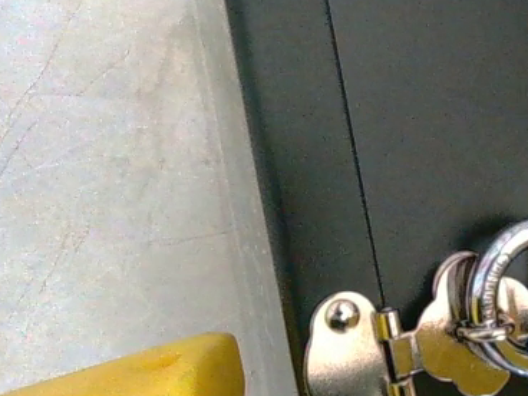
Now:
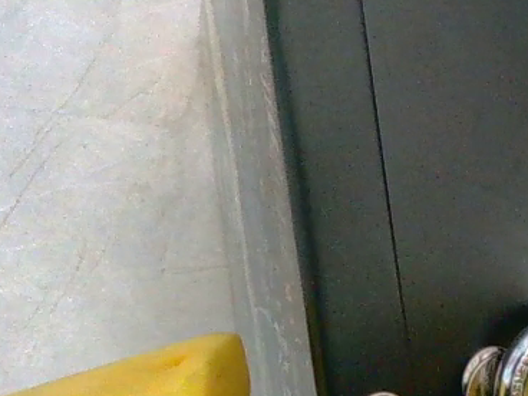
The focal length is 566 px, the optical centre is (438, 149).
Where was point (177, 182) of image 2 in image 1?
[156, 154]
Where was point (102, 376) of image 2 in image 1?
on the gripper
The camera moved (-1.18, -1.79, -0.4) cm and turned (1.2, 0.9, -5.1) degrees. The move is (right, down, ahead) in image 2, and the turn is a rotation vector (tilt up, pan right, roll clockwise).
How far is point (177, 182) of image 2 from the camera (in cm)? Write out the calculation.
Same point in image 1: (156, 154)
Lens distortion: small
Without the rotation = (156, 154) rotated by (-1.2, -0.9, 5.1) degrees = (145, 140)
Disparity in y = 140 - 182 = -42 px
Pixels from centre = 140 - 149 = -9 px
Depth = (focal length * move down - pixels from centre * move ahead) / disparity = (566 * (-1.79) - (-9) * (-0.4)) / (-42) = (-1013.14 - 3.6) / (-42) = -1016.74 / (-42) = 24.2 cm
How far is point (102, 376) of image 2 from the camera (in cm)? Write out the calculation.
Same point in image 1: it moves with the camera, so can't triangulate
Estimated depth: about 7.4 cm
